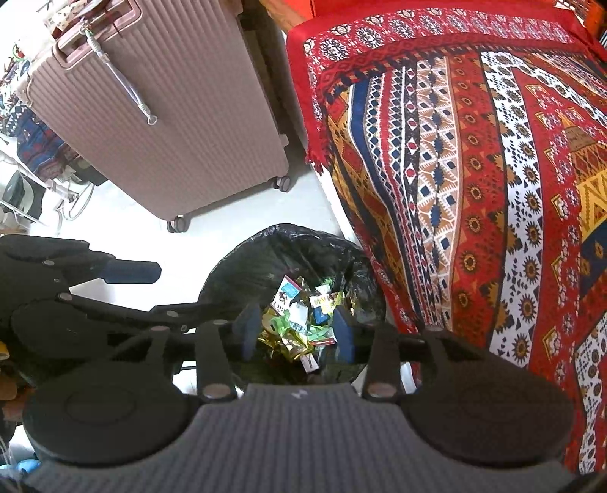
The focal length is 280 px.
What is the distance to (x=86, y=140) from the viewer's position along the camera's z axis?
19.04 inches

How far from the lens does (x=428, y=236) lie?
16.5 centimetres

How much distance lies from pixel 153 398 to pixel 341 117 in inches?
8.38

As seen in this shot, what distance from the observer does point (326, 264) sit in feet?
1.607

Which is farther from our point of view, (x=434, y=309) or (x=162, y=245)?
(x=162, y=245)

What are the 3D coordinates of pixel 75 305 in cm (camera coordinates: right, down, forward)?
(-11.0, 3.1, 10.2)

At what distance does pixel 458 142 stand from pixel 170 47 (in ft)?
1.669

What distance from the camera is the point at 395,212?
0.207 m

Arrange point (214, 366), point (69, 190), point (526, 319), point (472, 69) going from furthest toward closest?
1. point (69, 190)
2. point (472, 69)
3. point (526, 319)
4. point (214, 366)

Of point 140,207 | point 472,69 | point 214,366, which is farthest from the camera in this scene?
point 140,207

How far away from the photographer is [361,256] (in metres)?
0.405

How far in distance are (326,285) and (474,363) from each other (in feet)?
1.654

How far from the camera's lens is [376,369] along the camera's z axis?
6.6cm

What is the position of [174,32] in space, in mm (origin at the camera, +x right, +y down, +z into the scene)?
(-228, -377, 365)

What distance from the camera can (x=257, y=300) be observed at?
1.864ft

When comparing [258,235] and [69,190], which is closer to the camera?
[258,235]

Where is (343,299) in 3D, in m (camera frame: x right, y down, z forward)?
(0.078, 0.107, 0.519)

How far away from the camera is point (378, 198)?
222mm

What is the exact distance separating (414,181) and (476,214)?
0.150 feet

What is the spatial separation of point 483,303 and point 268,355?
1.620ft

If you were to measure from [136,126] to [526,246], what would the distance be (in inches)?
27.27

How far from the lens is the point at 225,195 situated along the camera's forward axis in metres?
0.884

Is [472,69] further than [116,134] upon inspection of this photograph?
No
